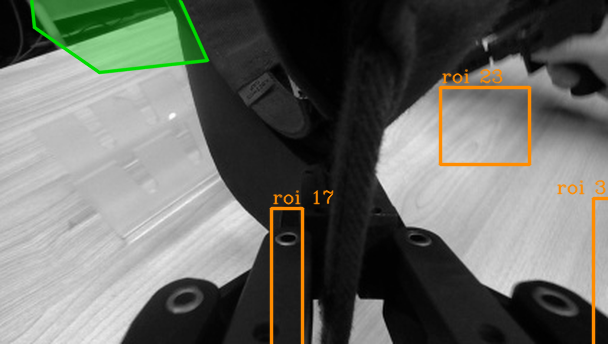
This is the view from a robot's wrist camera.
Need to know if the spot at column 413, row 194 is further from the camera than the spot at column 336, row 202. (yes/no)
Yes
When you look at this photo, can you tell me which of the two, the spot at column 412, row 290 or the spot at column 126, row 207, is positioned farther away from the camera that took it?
The spot at column 126, row 207
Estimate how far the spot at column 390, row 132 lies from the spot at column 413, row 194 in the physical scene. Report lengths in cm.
7.5 cm
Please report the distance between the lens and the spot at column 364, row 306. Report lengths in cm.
20.2 cm
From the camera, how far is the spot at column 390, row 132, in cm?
30.7 cm
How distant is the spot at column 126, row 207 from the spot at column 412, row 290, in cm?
20.8 cm
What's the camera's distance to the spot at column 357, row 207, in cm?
6.4 cm
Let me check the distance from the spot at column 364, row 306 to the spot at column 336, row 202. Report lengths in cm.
16.1 cm
